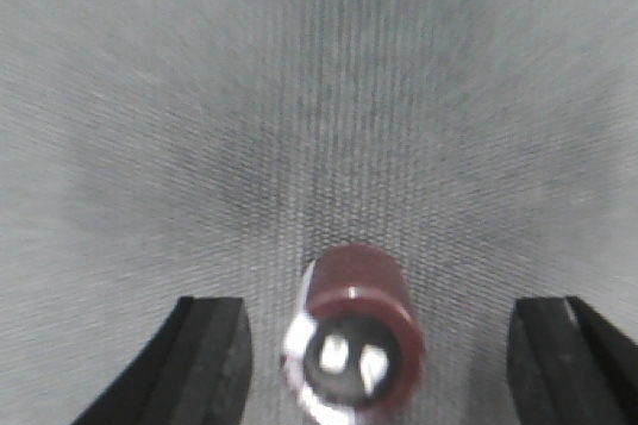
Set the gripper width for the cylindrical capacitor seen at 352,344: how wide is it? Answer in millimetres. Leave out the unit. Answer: 25
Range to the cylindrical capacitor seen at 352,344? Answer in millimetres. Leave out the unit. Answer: 108
